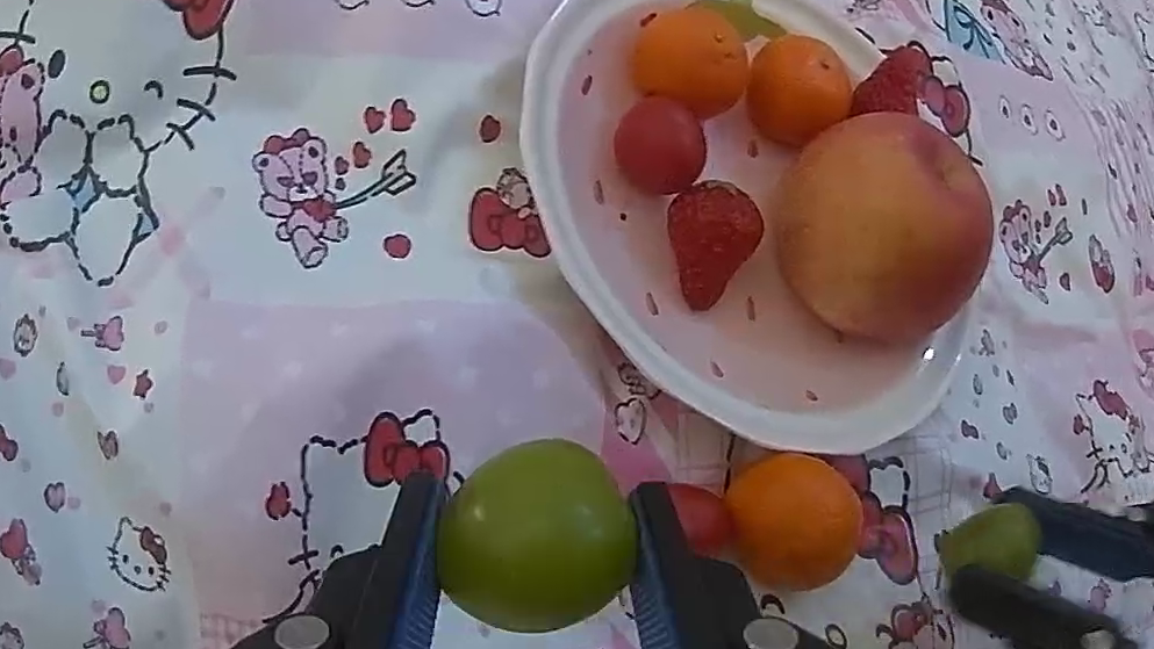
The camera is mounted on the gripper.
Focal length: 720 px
Does the cherry tomato stretch wider than 10 mm?
A. Yes B. No

A. Yes

How do the cherry tomato and the pink cartoon-cat tablecloth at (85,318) compare, which is closer to the camera?
A. the pink cartoon-cat tablecloth B. the cherry tomato

A. the pink cartoon-cat tablecloth

Camera distance of the smooth green fruit?
A. 170 mm B. 101 mm

B. 101 mm

